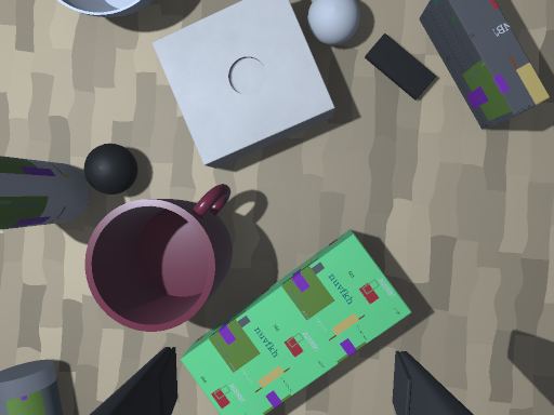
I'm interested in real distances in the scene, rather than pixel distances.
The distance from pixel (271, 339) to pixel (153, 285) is 4.8 in.
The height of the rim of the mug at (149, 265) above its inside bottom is 3.3 in.
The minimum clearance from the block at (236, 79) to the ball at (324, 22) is 0.4 in.
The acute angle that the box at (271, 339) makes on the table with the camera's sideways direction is 36°.
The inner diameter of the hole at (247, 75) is 1.2 in.
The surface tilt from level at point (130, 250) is 87°.
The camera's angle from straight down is 5°.
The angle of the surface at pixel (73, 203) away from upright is 0°.
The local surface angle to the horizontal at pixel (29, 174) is 90°.
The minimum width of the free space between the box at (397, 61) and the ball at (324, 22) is 0.8 in.
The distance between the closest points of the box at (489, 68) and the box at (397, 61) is 0.5 in.
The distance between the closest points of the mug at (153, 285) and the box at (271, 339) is 0.9 in.
